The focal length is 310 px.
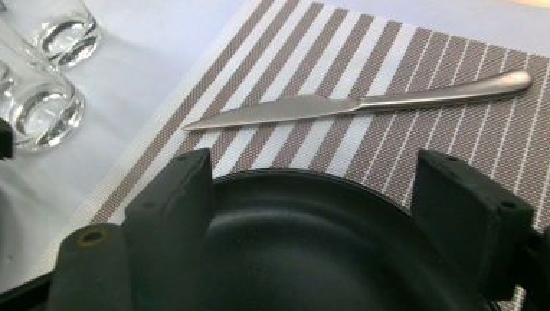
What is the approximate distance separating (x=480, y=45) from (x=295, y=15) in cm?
14.3

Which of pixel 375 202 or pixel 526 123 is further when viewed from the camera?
pixel 526 123

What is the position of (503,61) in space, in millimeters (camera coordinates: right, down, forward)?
(155, -64, 204)

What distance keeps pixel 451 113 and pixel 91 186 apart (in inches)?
9.83

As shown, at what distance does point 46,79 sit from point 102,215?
138 millimetres

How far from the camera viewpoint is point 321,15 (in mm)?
257

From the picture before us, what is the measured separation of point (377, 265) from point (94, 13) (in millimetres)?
352

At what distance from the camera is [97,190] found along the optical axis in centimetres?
22.3

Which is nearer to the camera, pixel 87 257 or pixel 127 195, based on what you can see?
pixel 87 257

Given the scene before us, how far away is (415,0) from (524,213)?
234 mm

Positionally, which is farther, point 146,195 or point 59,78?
point 59,78

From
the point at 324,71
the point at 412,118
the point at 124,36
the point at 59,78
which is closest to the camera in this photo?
the point at 412,118

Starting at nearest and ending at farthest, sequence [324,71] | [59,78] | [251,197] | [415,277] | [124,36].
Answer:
[415,277]
[251,197]
[324,71]
[59,78]
[124,36]

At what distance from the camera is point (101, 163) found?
0.23 meters

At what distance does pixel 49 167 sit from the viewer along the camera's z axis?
24.1 centimetres

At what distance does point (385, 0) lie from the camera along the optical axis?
0.821ft

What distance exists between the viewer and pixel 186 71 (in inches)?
10.15

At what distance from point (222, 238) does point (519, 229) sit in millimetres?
143

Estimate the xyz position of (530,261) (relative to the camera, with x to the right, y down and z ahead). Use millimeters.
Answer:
(53, 22, 63)

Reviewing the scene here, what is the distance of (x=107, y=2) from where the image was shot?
32.6 centimetres

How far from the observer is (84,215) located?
21.6 cm

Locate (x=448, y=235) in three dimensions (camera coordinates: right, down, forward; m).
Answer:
(0.046, 0.021, 0.081)

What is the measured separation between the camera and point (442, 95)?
0.650 feet
